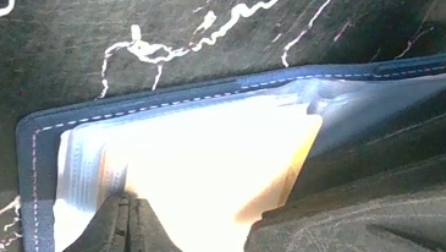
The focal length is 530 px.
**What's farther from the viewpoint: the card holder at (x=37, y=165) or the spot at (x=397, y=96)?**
the spot at (x=397, y=96)

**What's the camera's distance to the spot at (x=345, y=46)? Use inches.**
around 6.1 in

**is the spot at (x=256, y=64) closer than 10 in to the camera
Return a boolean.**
true

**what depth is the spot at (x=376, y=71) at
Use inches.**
around 6.5 in

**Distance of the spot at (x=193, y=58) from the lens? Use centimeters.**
around 12.9 cm

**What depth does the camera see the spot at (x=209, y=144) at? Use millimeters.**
around 147 mm

